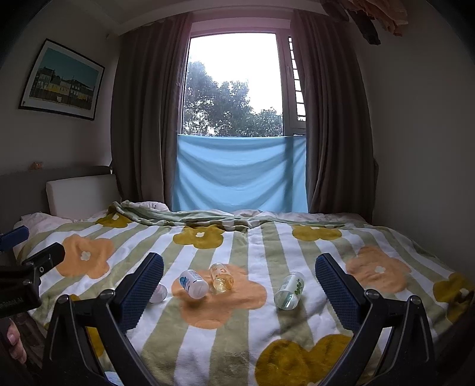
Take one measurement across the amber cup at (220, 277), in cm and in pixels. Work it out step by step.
Actual span ≈ 6.0 cm
Endpoints: (212, 279), (231, 275)
Span in pixels = √((231 - 212)² + (279 - 275)²) = 19 px
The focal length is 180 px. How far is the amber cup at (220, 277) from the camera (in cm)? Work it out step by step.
Depth = focal length · actual span / span in pixels = 180 · 6.0 / 19 = 56.8 cm
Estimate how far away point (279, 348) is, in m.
0.27
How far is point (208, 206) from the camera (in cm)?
142.8
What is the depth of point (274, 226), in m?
0.89
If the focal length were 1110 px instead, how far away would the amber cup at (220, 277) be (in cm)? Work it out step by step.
Depth = focal length · actual span / span in pixels = 1110 · 6.0 / 19 = 350.5 cm
